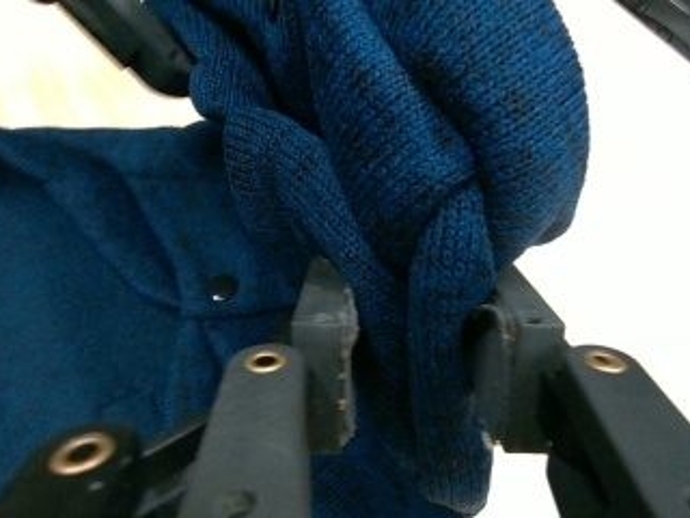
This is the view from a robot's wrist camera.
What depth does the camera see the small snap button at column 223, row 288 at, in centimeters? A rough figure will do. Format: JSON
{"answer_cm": 18}
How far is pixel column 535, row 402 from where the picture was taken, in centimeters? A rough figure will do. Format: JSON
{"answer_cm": 8}
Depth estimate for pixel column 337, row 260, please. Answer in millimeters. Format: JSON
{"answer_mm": 96}
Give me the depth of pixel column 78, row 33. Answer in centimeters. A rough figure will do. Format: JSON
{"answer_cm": 26}
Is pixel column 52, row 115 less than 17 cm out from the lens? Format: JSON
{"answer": false}
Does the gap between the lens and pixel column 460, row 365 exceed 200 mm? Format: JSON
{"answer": false}
